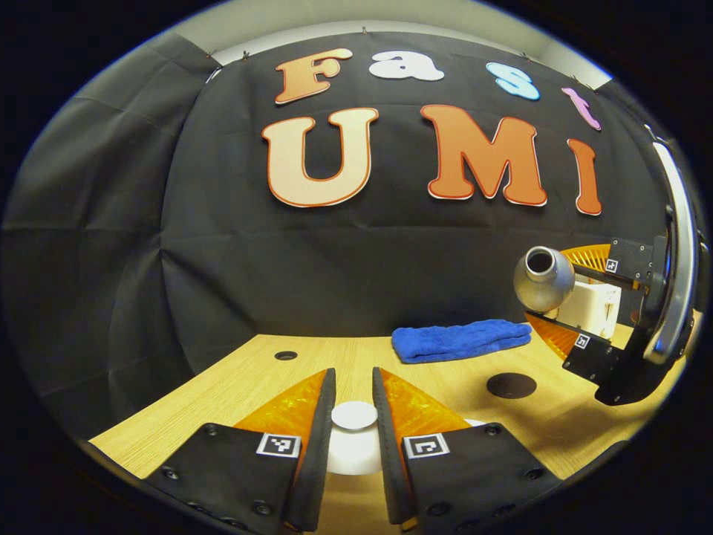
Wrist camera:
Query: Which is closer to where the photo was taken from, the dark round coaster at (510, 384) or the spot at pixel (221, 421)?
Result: The spot at pixel (221, 421)
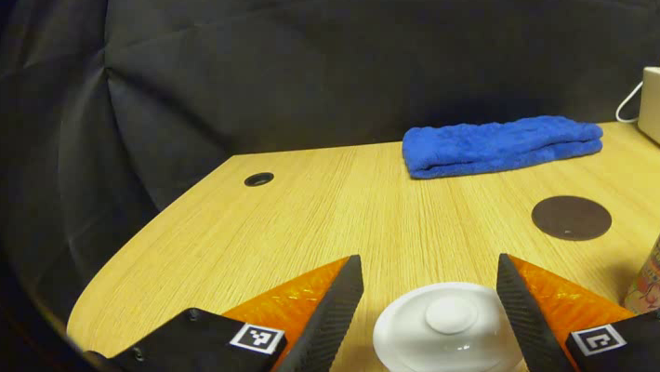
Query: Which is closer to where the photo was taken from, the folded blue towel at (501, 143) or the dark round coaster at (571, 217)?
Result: The dark round coaster
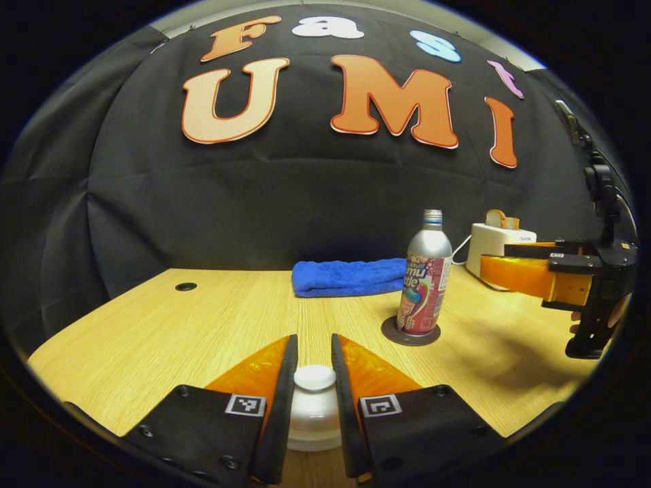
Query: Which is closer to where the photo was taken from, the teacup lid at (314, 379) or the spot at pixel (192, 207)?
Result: The teacup lid at (314, 379)
